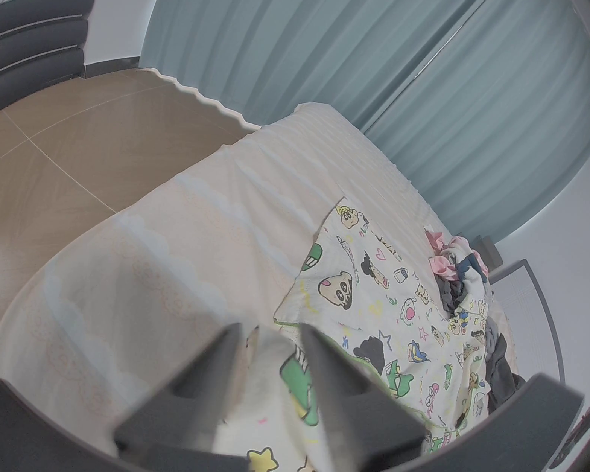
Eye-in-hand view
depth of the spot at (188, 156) 73 cm.
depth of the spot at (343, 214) 30 cm.
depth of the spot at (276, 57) 85 cm.
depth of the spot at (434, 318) 32 cm.
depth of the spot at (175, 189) 16 cm.
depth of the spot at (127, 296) 9 cm.
